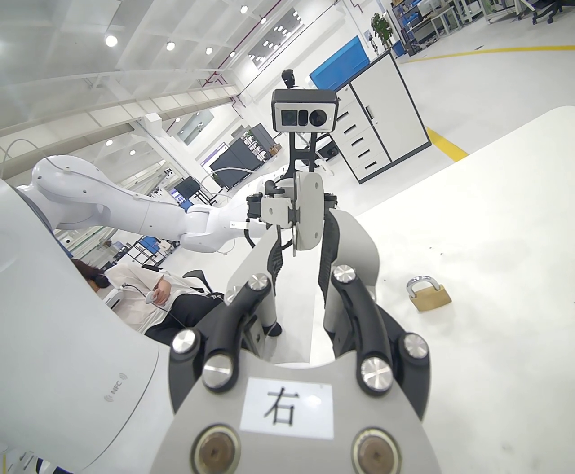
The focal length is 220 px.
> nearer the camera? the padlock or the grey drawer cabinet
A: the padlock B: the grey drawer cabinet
A
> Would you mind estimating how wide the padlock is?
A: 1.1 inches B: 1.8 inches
B
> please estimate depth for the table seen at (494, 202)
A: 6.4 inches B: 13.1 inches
B
